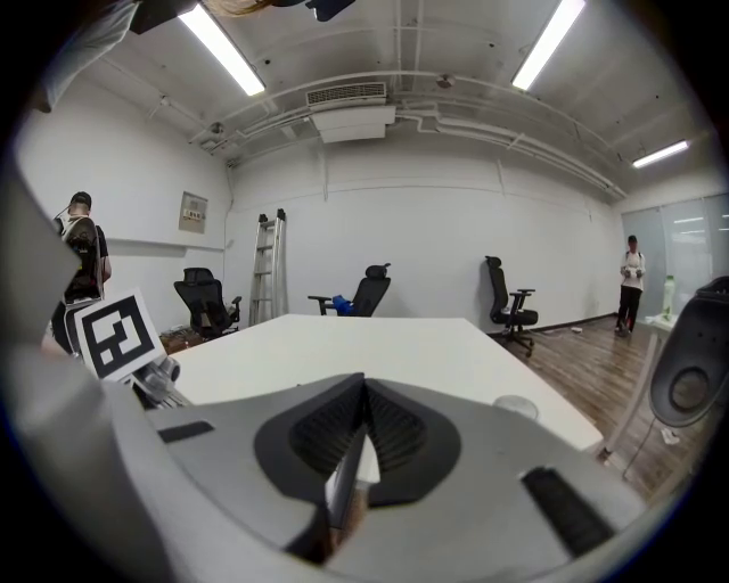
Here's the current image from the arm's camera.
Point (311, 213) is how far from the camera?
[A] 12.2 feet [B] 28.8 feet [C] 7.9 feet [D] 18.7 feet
[C]
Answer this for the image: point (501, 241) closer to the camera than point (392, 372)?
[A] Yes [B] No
[B]
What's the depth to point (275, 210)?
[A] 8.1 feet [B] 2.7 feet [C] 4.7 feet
[A]
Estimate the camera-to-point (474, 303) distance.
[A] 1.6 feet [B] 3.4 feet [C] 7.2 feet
[C]
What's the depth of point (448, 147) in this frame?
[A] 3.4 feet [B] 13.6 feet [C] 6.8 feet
[C]
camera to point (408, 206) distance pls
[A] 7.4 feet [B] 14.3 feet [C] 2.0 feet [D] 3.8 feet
[A]
